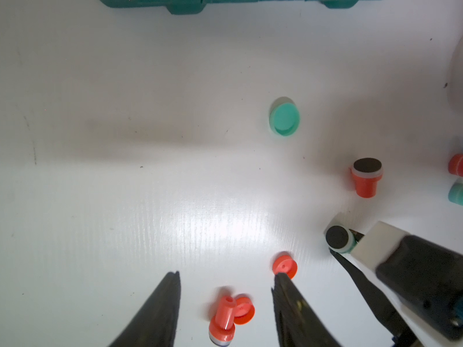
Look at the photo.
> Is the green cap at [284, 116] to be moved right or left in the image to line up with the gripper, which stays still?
Left
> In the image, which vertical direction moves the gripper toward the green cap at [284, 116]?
Up
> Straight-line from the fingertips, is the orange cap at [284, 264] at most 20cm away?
Yes
